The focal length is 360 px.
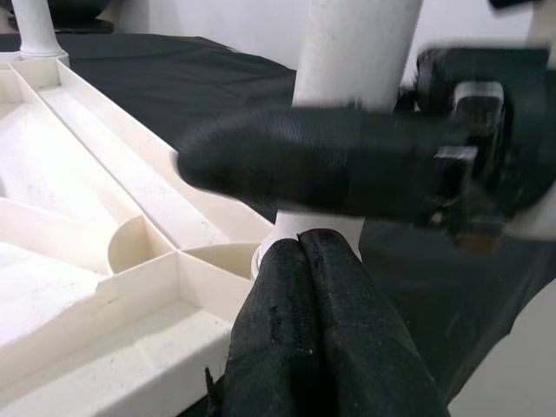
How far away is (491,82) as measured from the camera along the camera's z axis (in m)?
0.10

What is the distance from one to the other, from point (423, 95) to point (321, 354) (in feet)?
0.29

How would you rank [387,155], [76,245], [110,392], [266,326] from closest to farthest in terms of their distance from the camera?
[266,326] < [387,155] < [110,392] < [76,245]

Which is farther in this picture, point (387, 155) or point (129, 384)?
point (129, 384)

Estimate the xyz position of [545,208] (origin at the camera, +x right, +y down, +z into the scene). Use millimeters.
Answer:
(77, 0, 100)

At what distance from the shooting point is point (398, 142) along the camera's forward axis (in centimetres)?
8.7

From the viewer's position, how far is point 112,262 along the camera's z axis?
0.524 ft

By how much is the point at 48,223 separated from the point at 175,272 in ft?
0.26

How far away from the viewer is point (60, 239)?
0.18 m

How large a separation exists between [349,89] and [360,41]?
0.01m

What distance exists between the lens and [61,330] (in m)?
0.13

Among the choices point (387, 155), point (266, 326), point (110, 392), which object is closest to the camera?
point (266, 326)

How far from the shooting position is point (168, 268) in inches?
6.07

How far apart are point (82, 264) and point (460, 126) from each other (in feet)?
0.59

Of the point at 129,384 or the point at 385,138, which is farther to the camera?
the point at 129,384

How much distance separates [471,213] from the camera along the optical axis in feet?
0.30

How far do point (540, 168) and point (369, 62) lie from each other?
5.6 cm

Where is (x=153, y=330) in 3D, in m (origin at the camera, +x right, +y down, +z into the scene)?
(-0.052, 0.050, 0.145)

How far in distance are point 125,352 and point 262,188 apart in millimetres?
89

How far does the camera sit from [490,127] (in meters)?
0.10

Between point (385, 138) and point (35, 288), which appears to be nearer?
point (385, 138)

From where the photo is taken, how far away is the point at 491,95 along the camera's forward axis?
0.10 metres

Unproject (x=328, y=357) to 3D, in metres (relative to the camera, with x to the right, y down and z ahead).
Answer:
(0.008, 0.025, 0.058)
